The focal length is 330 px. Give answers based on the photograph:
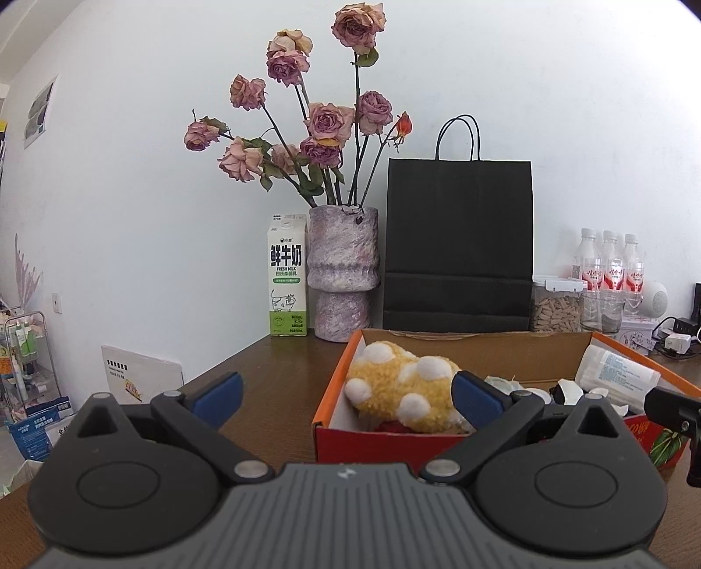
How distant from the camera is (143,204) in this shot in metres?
0.778

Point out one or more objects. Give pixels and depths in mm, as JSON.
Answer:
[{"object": "black paper bag", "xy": [458, 245], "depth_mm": 511}, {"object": "milk carton", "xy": [287, 280], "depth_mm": 603}]

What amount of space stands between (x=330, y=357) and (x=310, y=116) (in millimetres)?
372

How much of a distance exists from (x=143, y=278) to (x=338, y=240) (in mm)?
633

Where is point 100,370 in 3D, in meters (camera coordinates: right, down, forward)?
(-0.921, 0.288, 0.938)

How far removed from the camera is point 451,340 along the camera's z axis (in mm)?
381

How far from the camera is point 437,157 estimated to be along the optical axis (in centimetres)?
56.7

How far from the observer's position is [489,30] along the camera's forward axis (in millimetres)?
510

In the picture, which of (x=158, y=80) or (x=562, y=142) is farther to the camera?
(x=158, y=80)

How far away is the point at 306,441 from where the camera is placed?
0.909 feet

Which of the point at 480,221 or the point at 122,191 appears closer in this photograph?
the point at 480,221

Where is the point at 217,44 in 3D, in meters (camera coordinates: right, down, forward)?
(-0.361, -0.685, 0.654)

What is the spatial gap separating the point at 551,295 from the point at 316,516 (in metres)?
0.561

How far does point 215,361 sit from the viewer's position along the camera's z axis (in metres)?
0.786

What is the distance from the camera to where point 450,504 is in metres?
0.047

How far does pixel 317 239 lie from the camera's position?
561mm

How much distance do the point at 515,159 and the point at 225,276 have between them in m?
0.692

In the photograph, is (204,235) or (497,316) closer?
(497,316)
